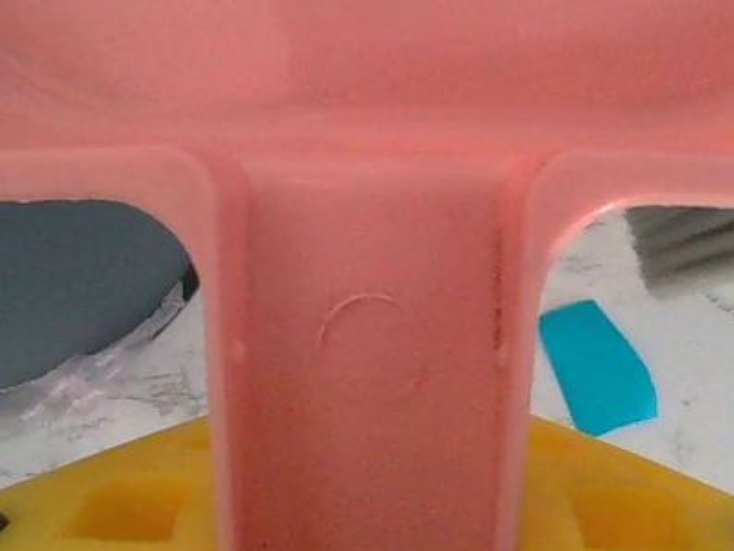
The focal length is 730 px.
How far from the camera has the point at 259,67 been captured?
0.283 feet

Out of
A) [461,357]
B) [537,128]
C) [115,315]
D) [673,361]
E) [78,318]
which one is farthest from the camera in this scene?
[673,361]

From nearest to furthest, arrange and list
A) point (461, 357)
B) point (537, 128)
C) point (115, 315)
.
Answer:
point (461, 357) → point (537, 128) → point (115, 315)

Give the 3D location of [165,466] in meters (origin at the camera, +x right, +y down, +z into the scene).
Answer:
(-0.019, 0.018, 0.069)

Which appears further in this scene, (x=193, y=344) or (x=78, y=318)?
(x=193, y=344)

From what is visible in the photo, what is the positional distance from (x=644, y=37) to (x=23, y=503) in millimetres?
80

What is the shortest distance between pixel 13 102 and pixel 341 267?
2.05 inches

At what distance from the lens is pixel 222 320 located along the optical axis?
0.177 feet

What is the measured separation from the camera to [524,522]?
0.207 ft

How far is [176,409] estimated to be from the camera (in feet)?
1.045

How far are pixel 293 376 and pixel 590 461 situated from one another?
3.4cm

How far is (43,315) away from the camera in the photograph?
24.3 cm

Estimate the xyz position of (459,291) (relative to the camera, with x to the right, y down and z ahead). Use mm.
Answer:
(7, 1, 55)

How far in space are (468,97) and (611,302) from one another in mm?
264

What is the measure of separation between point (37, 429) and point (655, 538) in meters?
0.304

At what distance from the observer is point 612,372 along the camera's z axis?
12.65 inches

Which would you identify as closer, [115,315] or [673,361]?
[115,315]

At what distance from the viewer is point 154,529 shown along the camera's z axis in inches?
2.73

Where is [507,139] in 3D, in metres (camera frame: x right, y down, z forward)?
(0.015, -0.015, 0.077)

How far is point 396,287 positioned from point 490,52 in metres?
0.042

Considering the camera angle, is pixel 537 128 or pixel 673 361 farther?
pixel 673 361

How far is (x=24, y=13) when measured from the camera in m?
0.088

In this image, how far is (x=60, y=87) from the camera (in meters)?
0.089
